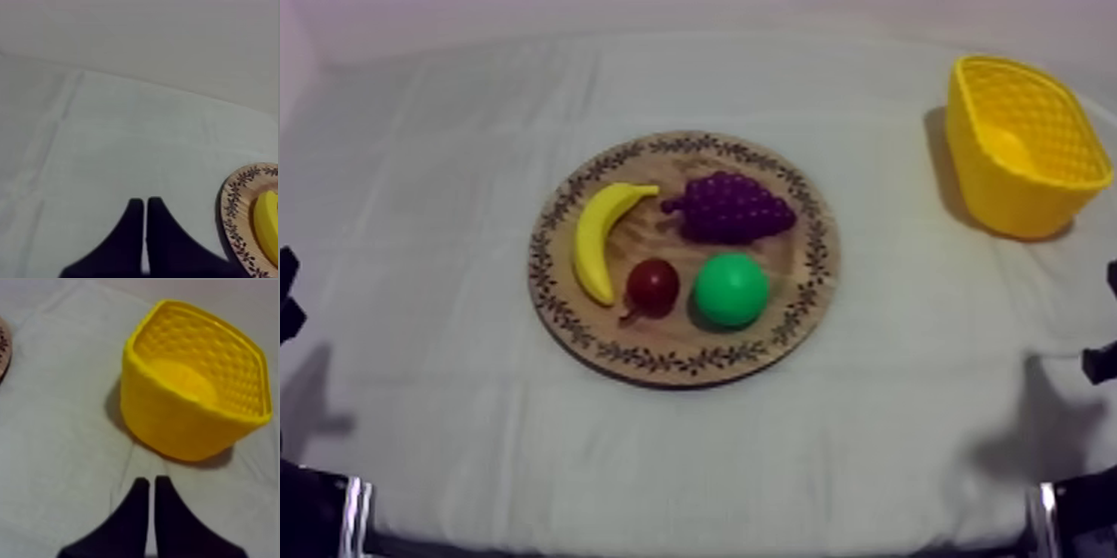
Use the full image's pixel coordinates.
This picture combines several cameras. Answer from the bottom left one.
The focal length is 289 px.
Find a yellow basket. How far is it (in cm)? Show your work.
Position in the image: (165, 420)
Endpoints: (126, 343), (255, 429)
Span in pixels = sqrt((255 - 126)^2 + (429 - 343)^2) = 155 px
Actual span: about 15.9 cm
Distance = focal length * actual span / span in pixels = 289 * 15.9 / 155 = 29.6 cm
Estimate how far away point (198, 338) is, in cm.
44.5
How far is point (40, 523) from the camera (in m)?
0.241
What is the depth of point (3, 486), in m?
0.247
